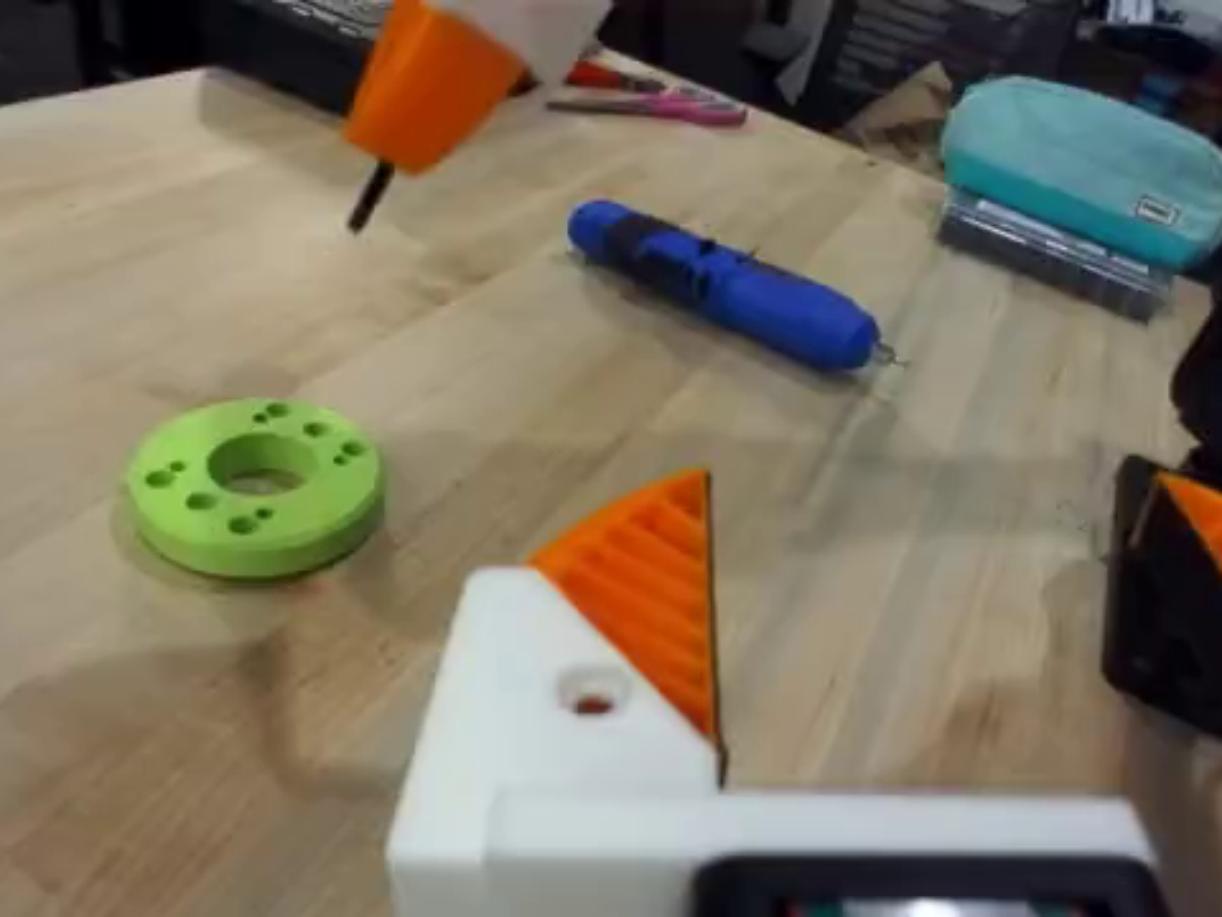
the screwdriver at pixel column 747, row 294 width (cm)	4.5
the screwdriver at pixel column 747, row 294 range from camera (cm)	54.7
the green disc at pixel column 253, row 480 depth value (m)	0.376
